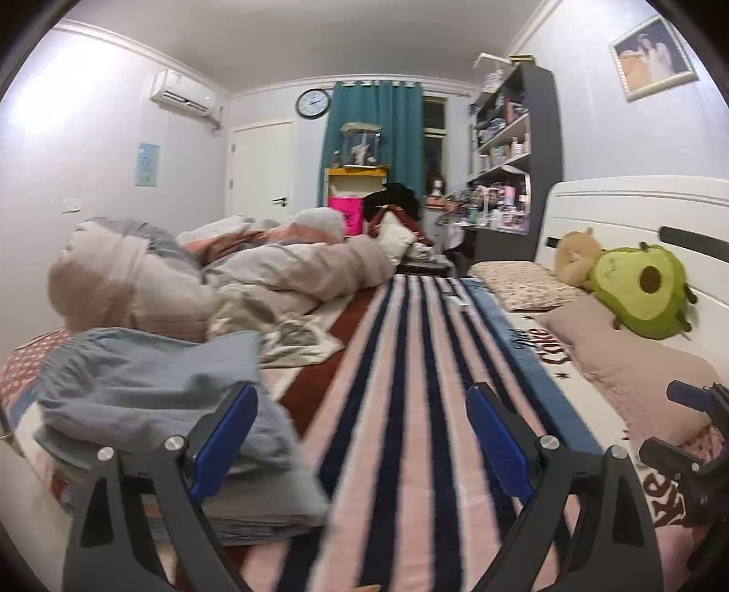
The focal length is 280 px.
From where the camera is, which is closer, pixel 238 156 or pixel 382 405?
pixel 382 405

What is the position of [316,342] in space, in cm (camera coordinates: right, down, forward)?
(-10.2, 7.8, 61.6)

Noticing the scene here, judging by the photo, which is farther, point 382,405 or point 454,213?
point 454,213

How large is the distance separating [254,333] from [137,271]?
308 millimetres

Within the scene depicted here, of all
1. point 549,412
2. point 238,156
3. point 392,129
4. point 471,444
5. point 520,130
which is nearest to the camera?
point 471,444

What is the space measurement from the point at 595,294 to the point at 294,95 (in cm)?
352.8

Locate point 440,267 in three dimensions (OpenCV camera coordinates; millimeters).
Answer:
(583, -294, 2009)

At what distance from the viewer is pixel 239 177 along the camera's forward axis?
118.10 inches

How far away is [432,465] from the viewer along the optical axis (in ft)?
1.028

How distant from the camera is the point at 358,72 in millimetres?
2379

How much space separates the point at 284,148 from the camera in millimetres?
2836

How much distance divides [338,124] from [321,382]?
302.1 centimetres

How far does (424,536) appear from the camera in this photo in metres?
0.209

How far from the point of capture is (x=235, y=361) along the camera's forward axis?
0.276m

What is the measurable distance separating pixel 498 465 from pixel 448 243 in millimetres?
1998

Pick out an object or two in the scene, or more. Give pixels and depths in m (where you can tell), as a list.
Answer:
- white headboard [638, 205]
- avocado plush [643, 292]
- shelf [515, 150]: 1.465 m
- crumpled beige duvet [237, 278]

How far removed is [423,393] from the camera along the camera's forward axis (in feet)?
1.565

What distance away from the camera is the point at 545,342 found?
662 millimetres
